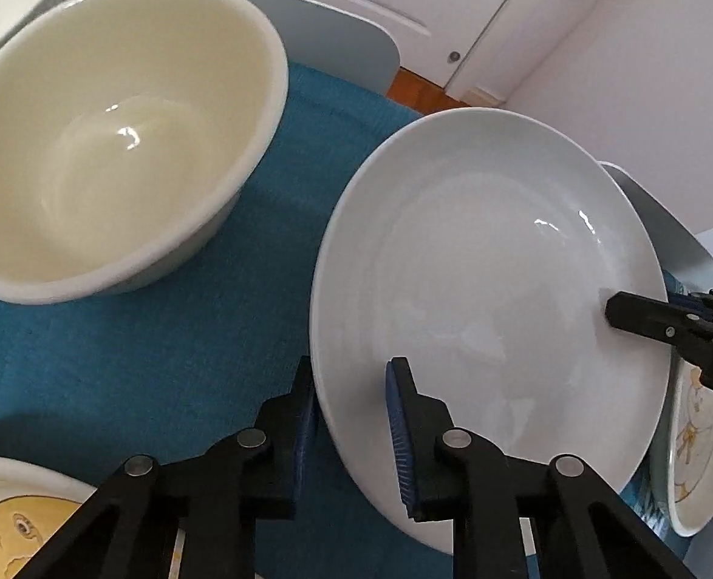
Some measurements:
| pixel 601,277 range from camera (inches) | 5.2 |
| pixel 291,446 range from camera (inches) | 2.9 |
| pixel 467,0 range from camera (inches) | 27.0 |
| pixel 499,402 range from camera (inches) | 4.9 |
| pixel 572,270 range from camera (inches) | 5.3 |
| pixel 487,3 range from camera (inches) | 26.5 |
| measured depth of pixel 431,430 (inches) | 3.1 |
